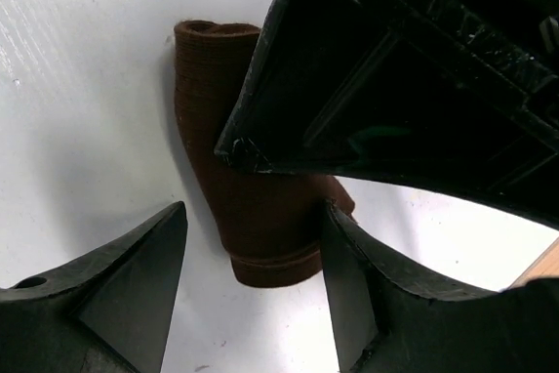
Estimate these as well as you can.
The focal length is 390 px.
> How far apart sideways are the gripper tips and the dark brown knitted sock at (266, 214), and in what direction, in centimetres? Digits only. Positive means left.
-0.6
